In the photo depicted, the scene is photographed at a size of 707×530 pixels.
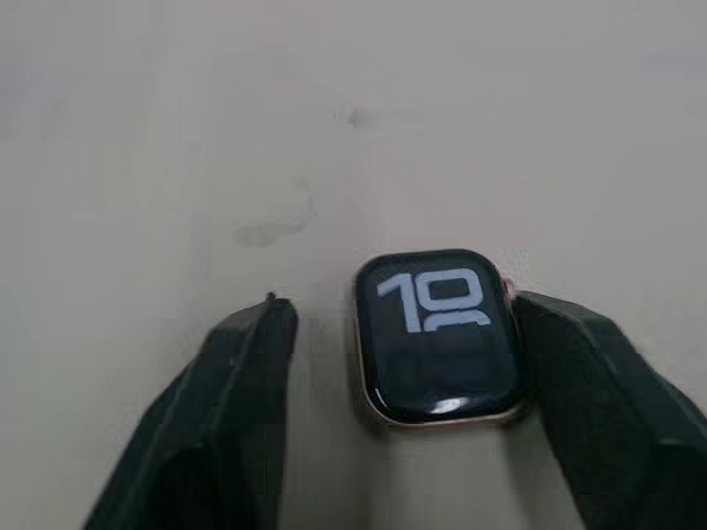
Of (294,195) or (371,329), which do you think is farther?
(294,195)

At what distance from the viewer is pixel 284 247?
0.399 ft

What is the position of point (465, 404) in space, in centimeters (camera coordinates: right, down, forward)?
(2.3, 2.8, 8.7)

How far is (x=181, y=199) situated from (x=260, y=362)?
73 millimetres

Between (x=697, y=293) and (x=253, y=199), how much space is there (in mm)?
121

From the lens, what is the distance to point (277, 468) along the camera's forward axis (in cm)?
8.0

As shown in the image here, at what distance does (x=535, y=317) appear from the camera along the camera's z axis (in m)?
0.090

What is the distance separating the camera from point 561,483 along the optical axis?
88 millimetres

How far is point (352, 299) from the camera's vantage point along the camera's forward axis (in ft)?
0.334

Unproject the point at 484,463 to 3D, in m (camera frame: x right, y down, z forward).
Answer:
(0.028, 0.043, 0.091)

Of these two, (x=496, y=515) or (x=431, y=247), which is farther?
(x=431, y=247)

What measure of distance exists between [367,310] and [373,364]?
0.012m

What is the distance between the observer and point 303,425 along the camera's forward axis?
0.317ft

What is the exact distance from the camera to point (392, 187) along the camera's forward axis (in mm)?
129

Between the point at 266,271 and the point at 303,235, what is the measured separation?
0.014m

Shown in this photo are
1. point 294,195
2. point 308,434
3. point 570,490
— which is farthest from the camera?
point 294,195

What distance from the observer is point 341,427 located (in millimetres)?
96

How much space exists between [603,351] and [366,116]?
0.103 meters

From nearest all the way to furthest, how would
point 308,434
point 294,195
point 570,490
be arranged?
point 570,490, point 308,434, point 294,195

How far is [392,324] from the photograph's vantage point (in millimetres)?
95

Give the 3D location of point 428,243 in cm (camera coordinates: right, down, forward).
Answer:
(2.0, -0.5, 11.8)

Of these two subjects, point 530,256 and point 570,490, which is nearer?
point 570,490

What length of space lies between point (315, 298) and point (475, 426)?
4.9 centimetres
